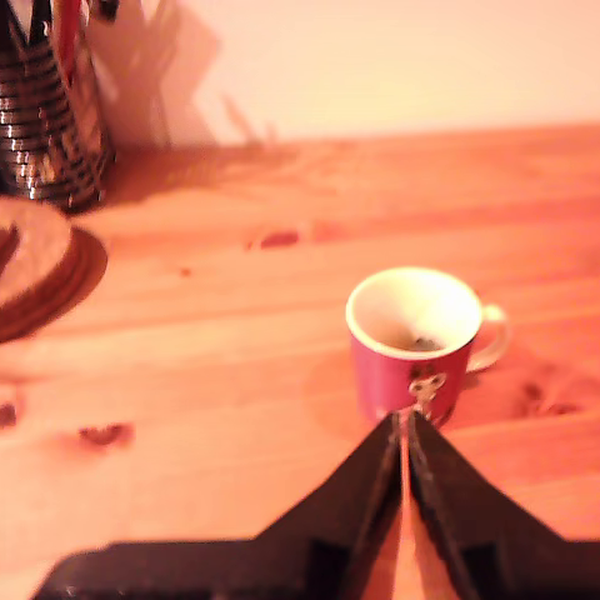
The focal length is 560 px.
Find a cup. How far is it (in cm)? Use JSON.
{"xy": [414, 318], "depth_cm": 39.6}
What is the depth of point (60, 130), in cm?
53.1
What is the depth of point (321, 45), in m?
0.651
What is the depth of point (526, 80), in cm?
72.2
